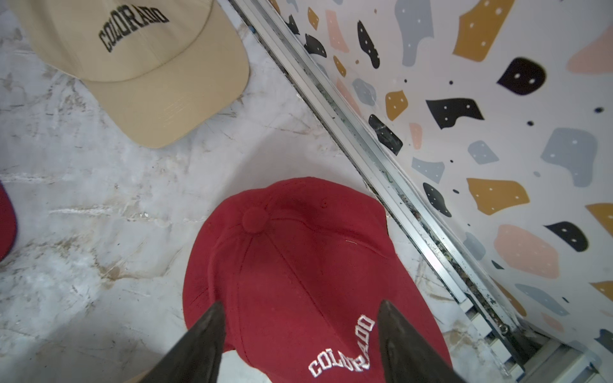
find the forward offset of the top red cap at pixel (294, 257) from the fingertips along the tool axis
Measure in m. 0.045 m.
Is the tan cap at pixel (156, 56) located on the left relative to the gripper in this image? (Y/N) Y.
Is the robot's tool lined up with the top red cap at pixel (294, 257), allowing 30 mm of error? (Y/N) Y.
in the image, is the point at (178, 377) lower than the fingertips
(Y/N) Y.
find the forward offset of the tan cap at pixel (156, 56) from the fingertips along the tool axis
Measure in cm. 19.3 cm.
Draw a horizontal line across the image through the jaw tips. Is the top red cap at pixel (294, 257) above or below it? Above.
